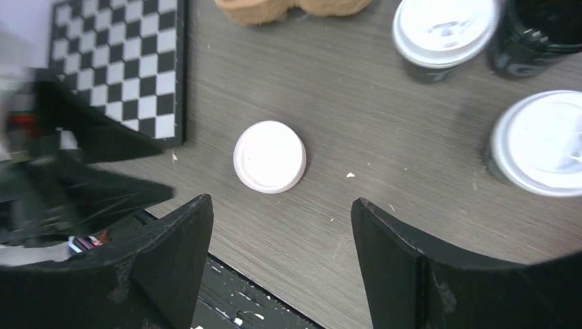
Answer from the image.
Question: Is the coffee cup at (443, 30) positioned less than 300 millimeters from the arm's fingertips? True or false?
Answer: True.

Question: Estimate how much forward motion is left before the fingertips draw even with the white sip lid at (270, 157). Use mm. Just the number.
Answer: 172

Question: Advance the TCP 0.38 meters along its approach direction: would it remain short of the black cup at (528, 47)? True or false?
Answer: False.

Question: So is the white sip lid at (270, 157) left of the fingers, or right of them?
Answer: left

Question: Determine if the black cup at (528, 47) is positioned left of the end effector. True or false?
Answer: False.

